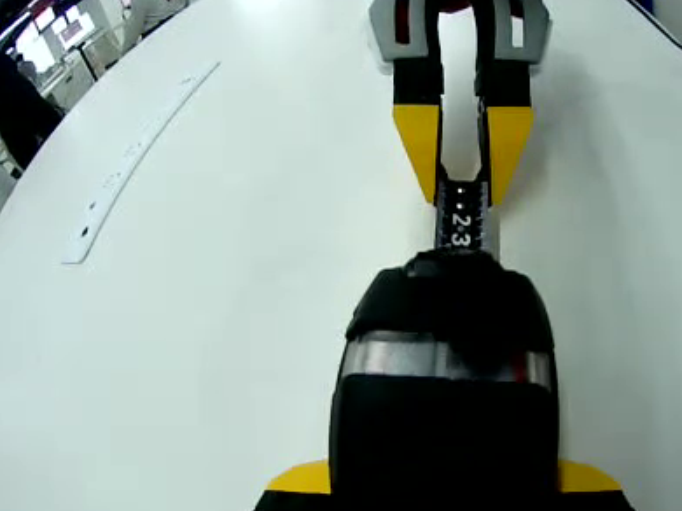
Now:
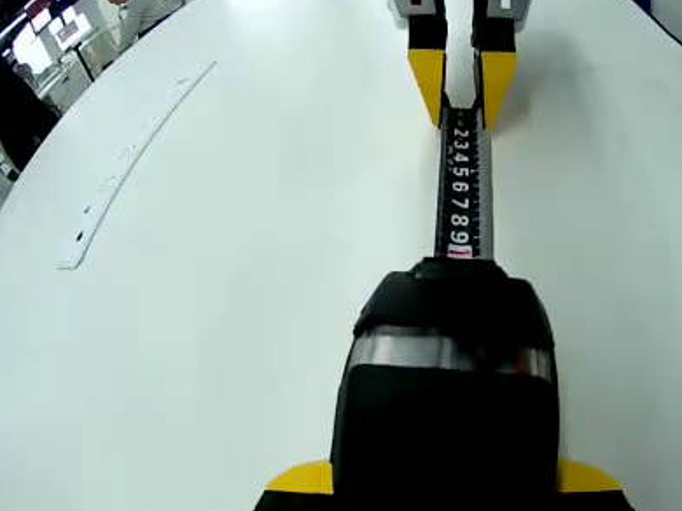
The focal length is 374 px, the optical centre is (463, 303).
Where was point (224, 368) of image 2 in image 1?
[227, 368]
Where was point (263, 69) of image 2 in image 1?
[265, 71]
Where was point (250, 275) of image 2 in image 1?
[253, 276]
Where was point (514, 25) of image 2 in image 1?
moved
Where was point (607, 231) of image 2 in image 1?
[607, 234]
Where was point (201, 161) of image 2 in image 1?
[204, 163]
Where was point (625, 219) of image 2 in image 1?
[624, 222]
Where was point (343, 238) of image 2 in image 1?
[345, 240]
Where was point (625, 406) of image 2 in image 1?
[624, 407]
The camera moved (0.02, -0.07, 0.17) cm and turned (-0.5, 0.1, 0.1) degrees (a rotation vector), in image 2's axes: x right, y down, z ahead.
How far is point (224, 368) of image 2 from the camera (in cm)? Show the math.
Same point in image 1: (227, 368)
Lens distortion: too large to triangulate
Estimated depth ≈ 15.0 cm
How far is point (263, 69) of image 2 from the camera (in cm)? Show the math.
Same point in image 1: (265, 71)
Lens distortion: too large to triangulate
Estimated depth ≈ 28.7 cm
